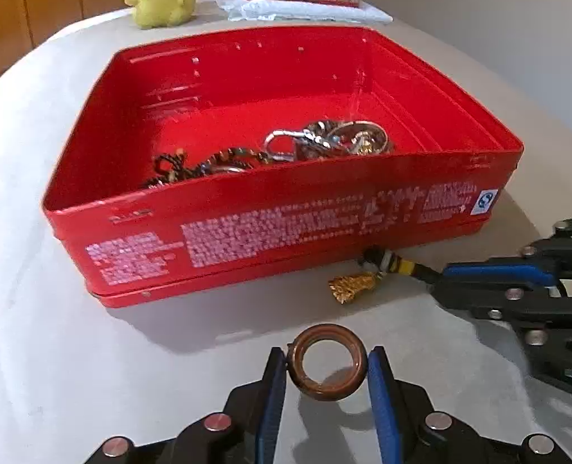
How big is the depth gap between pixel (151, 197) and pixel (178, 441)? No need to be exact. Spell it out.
Fifty-five millimetres.
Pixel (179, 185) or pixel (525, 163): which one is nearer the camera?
Pixel (179, 185).
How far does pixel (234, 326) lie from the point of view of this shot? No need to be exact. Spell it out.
One hundred fifty-four millimetres.
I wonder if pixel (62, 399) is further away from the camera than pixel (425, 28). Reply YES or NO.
NO.
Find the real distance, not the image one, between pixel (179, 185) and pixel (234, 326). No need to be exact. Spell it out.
Seventy millimetres.
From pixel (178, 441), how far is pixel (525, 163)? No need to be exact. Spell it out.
Three hundred forty-eight millimetres.
